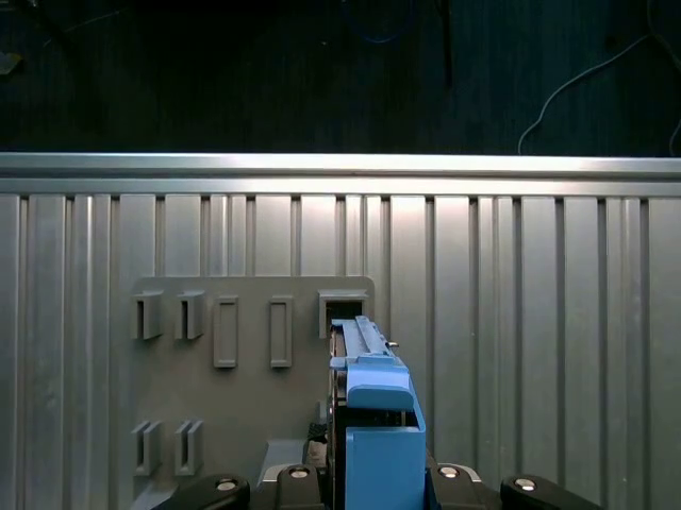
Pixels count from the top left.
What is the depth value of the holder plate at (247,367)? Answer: That's 35.9cm.
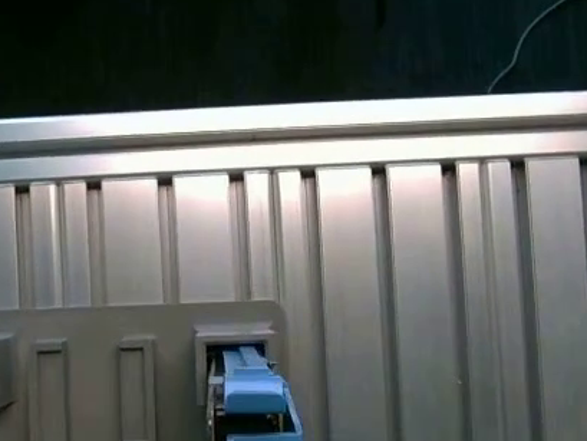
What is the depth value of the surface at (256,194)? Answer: That's 31.7cm.
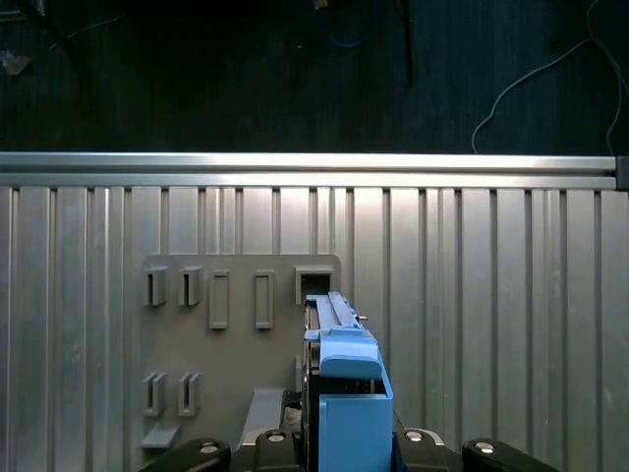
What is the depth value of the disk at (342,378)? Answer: That's 10.7cm.
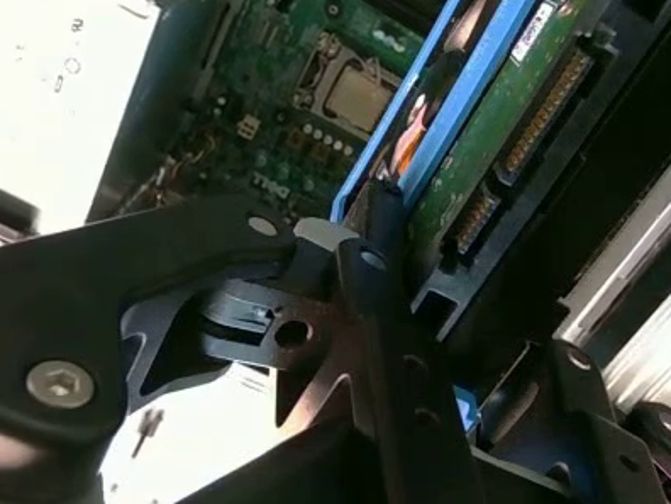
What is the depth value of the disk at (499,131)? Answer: That's 12.2cm.
